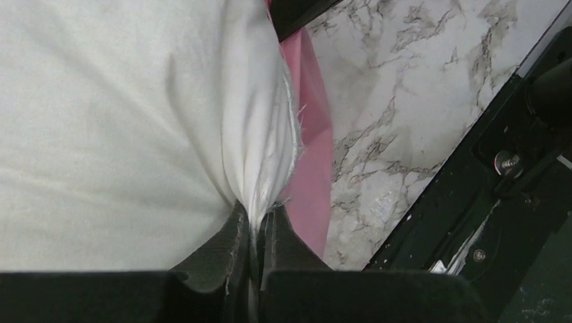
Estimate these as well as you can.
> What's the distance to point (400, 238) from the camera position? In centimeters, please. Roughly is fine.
roughly 34 centimeters
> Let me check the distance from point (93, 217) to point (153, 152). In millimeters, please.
roughly 55 millimeters
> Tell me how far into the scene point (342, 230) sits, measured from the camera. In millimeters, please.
roughly 335 millimeters
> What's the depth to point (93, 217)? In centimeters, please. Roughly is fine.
roughly 21 centimeters
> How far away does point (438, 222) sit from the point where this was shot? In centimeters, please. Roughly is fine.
roughly 35 centimeters
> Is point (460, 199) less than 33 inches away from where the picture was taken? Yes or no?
yes
